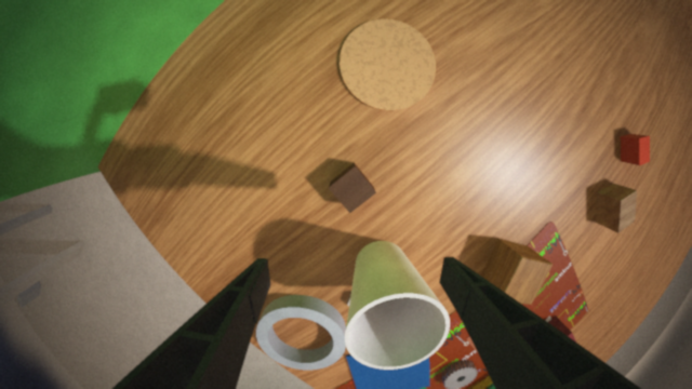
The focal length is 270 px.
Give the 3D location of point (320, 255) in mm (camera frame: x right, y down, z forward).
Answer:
(-26, 63, 273)

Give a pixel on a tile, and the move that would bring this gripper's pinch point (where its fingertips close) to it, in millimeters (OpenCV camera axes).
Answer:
[389, 377], offset (56, 218, 191)

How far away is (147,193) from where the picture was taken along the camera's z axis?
0.257 meters

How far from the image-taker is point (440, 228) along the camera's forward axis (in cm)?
26.7

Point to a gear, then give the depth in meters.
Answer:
(456, 371), 0.300 meters

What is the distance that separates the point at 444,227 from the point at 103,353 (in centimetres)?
288.0

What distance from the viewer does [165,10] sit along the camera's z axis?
16.1 cm

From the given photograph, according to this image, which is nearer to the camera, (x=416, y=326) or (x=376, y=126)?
(x=416, y=326)

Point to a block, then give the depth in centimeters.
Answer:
(517, 270), 22.2 centimeters

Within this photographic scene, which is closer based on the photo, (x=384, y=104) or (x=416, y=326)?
(x=416, y=326)

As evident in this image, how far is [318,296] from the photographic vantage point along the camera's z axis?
0.285 metres

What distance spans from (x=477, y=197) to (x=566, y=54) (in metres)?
0.218

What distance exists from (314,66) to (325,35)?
0.109 feet

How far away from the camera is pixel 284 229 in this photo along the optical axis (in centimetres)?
26.7

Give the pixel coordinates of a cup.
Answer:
[395,320]

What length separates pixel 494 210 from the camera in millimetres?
263

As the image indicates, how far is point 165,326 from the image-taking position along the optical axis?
126.5 centimetres

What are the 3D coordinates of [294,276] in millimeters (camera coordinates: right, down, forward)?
(-55, 88, 279)

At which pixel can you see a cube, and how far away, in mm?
(351,188), 227 mm

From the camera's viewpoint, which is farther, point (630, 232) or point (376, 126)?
point (630, 232)

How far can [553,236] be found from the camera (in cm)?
27.0

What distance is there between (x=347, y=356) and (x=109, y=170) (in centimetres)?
38.6

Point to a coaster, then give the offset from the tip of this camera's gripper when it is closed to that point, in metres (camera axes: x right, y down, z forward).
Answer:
(387, 64), offset (0.033, -0.156, 0.102)
